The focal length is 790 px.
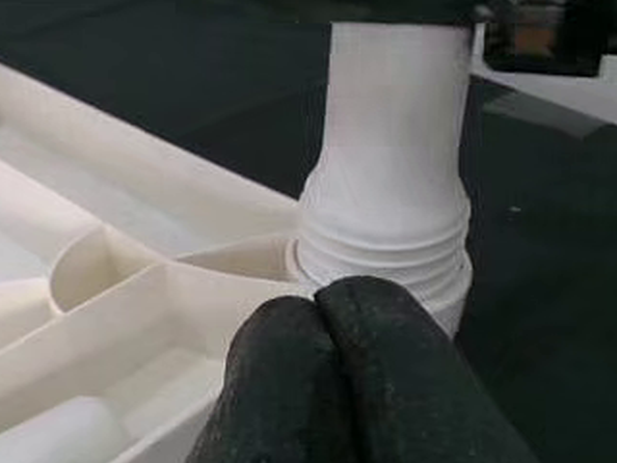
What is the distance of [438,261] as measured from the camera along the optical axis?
22.7 cm

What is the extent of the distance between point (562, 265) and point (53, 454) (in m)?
0.20

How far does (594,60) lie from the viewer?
0.588ft

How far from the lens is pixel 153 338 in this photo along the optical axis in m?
0.24

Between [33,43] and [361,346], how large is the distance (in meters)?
0.48

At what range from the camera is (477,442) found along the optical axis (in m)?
0.07

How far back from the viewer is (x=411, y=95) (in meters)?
0.19

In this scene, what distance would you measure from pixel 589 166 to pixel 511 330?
0.443 ft

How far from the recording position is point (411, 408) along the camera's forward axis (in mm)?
68

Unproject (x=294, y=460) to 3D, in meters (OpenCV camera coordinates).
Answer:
(-0.001, 0.018, 0.064)

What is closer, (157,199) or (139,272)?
(139,272)

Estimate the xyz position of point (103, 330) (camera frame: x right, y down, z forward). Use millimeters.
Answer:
(-59, 28, 225)

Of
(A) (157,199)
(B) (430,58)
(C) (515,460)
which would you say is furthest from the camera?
(A) (157,199)

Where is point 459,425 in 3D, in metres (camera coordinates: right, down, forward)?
(0.013, 0.016, 0.066)

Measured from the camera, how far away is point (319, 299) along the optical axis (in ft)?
0.31

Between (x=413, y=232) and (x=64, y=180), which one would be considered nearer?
(x=413, y=232)

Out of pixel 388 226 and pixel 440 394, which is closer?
pixel 440 394

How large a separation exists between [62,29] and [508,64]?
0.41m

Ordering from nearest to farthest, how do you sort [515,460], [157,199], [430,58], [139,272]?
[515,460]
[430,58]
[139,272]
[157,199]

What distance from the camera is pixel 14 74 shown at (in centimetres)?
36.2

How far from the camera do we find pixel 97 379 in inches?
8.80

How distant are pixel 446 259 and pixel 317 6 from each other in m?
0.09
